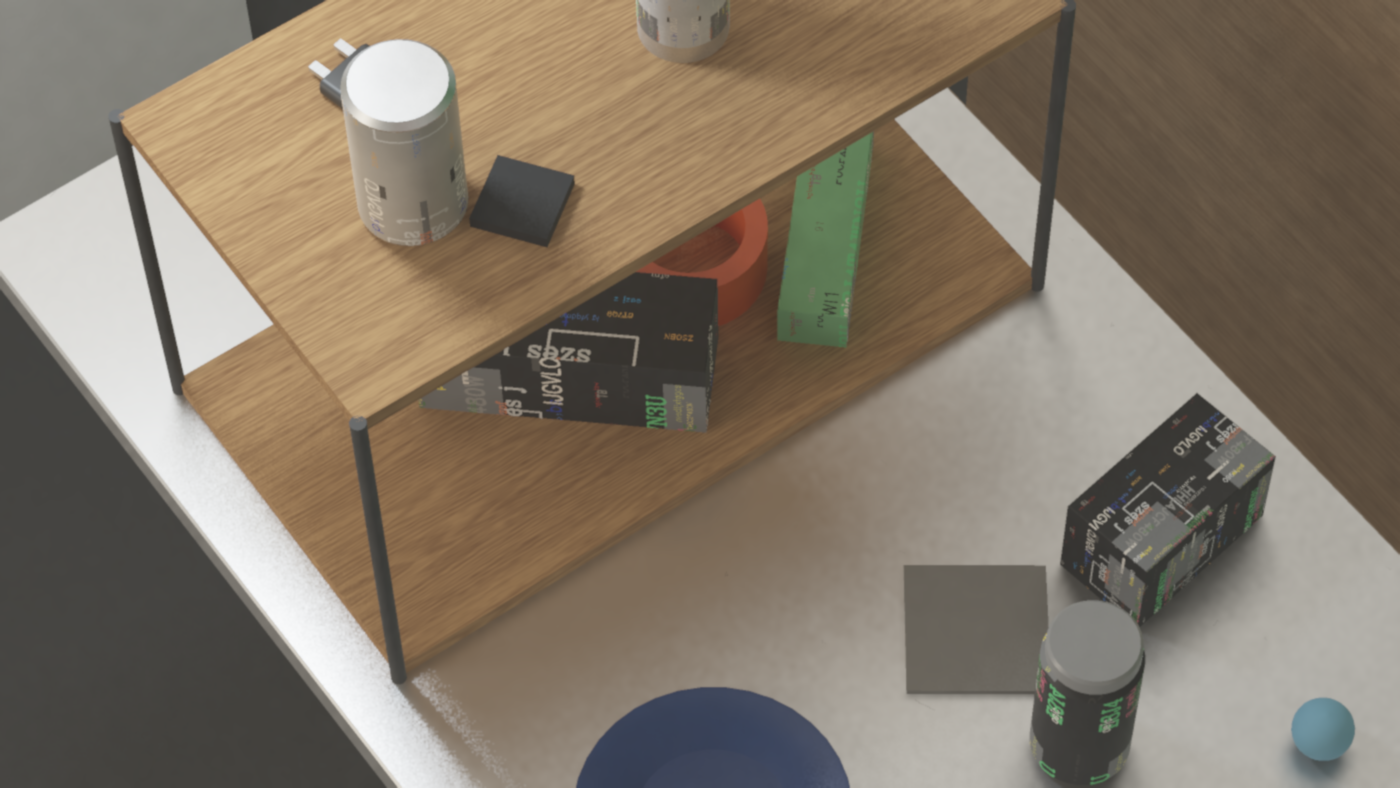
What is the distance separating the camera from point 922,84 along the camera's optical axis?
7.773 feet

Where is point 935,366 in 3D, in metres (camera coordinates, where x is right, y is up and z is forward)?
(0.159, 0.019, 2.626)

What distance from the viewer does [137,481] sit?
3.512 meters

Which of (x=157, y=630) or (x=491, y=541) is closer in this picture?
(x=491, y=541)

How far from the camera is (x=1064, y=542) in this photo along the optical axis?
251.6 centimetres

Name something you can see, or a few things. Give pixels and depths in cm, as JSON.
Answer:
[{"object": "can", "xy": [405, 142], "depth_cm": 221.7}, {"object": "jar", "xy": [1087, 692], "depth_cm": 235.2}]

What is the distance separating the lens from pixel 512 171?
7.633 ft

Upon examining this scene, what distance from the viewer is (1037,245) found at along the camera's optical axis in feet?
8.574

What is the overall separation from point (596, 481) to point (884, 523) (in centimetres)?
19.2

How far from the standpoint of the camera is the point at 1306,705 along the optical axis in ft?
8.031

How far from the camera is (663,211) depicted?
7.614 ft

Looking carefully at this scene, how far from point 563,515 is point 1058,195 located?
99.6 centimetres

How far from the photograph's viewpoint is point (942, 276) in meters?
2.651

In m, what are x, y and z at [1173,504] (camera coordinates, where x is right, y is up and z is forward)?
(0.301, -0.070, 2.478)

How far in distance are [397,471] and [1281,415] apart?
0.994 meters

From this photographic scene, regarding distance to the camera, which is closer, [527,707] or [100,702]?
[527,707]

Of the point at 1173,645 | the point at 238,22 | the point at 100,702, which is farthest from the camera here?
the point at 238,22

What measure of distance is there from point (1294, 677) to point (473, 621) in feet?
1.733
